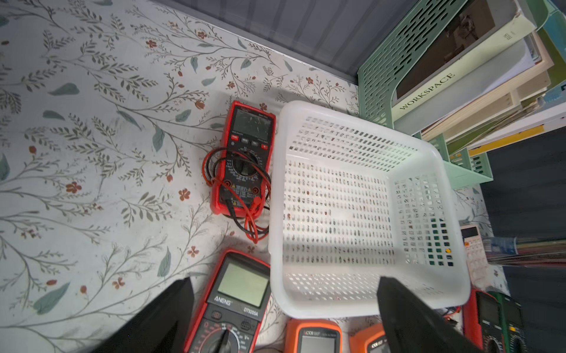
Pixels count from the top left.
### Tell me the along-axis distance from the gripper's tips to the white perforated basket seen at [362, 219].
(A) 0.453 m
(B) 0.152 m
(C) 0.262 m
(C) 0.262 m

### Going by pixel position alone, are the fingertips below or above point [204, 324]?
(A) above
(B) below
(A) above

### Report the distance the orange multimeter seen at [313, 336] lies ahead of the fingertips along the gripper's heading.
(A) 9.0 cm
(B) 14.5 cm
(A) 9.0 cm

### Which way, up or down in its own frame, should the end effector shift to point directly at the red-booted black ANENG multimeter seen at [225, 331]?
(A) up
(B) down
(B) down

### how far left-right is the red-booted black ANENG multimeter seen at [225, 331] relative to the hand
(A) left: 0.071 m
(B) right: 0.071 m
(A) left: 0.071 m

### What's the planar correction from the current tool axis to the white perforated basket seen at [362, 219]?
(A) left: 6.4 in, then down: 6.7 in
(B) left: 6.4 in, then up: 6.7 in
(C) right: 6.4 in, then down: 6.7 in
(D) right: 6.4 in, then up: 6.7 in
(C) right: 6.4 in, then down: 6.7 in

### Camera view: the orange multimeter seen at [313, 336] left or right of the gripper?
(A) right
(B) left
(A) right

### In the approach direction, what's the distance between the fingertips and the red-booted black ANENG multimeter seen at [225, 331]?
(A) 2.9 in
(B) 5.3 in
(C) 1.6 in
(A) 2.9 in

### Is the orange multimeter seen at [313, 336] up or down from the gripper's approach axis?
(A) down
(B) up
(A) down

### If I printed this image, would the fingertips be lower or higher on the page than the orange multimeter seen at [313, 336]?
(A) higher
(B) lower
(A) higher

